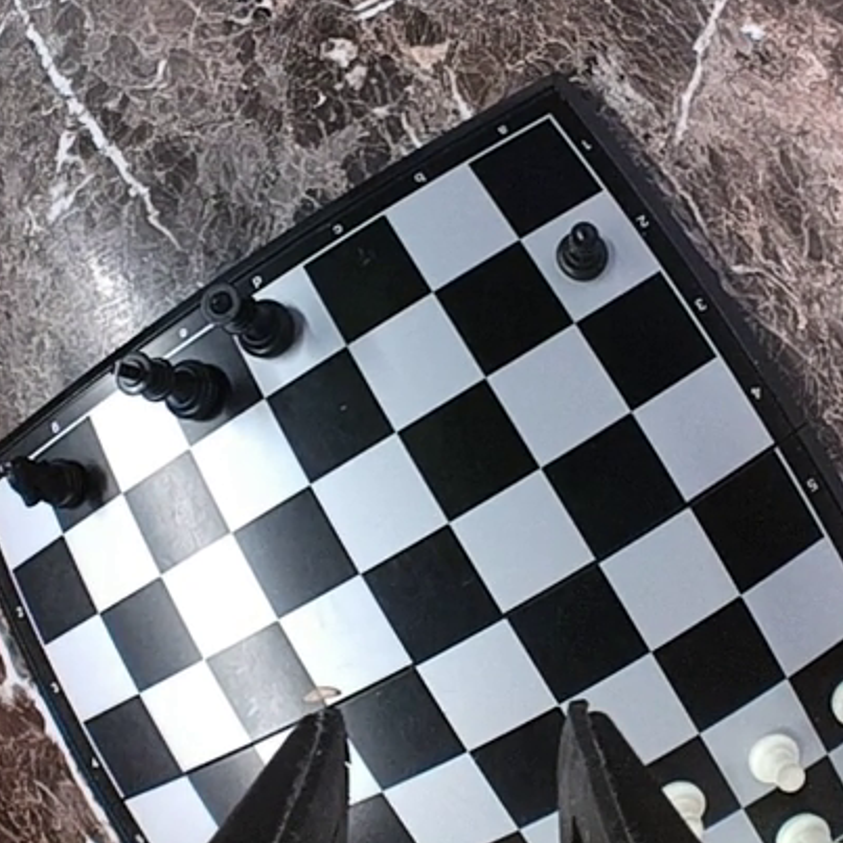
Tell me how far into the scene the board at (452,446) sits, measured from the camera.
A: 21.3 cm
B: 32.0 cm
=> A
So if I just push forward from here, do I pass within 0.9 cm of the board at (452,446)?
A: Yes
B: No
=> B
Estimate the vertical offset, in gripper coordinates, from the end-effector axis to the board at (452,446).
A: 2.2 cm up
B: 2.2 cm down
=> B
